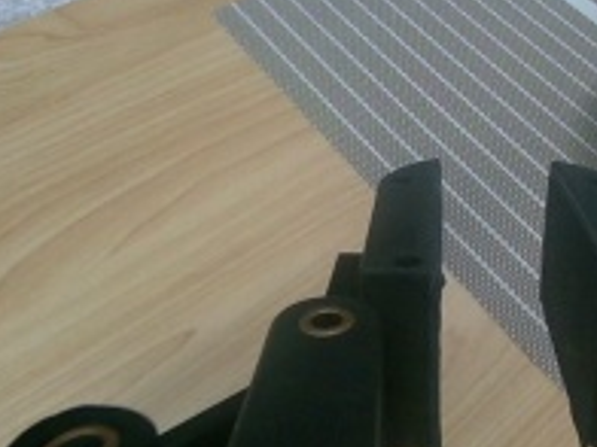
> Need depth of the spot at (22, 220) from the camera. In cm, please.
28.1
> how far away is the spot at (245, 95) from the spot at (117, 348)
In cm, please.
12.1
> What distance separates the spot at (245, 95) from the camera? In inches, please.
11.9
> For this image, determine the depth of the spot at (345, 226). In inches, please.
10.3
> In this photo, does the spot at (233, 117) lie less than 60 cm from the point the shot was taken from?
yep
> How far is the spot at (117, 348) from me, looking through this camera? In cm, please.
24.7
